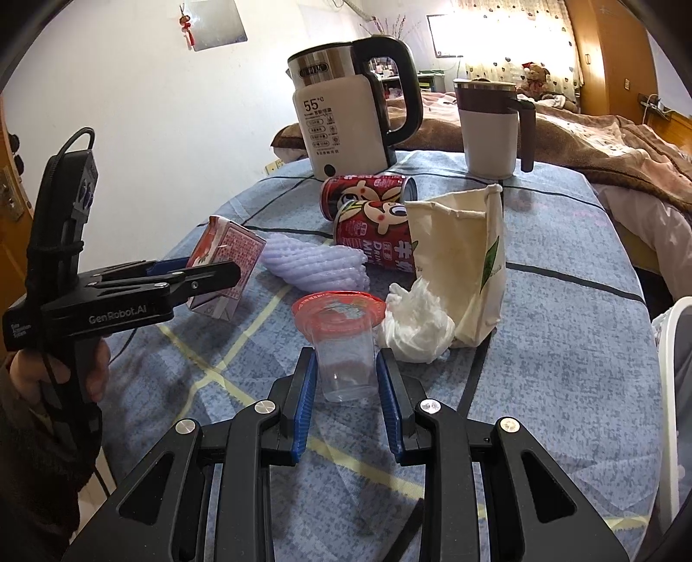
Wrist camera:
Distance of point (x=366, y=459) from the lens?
About 0.112 m.

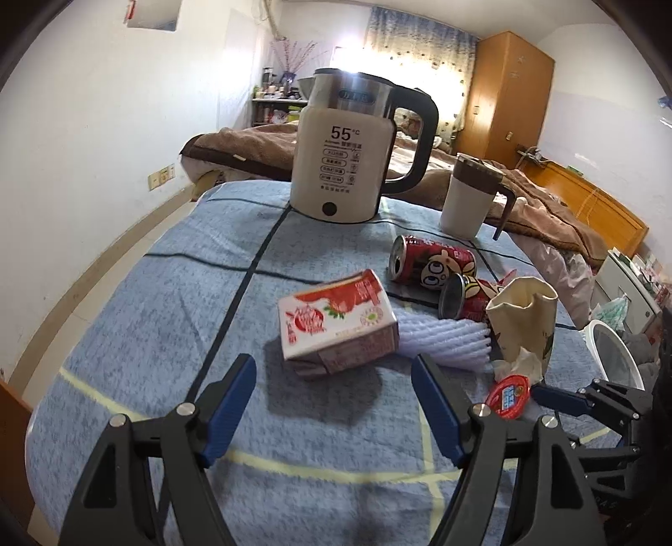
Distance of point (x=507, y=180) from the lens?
About 1.439 m.

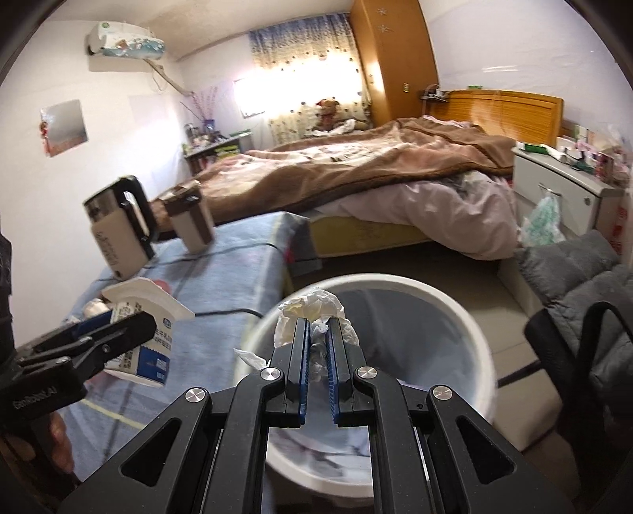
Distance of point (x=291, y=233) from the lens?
About 0.534 m.

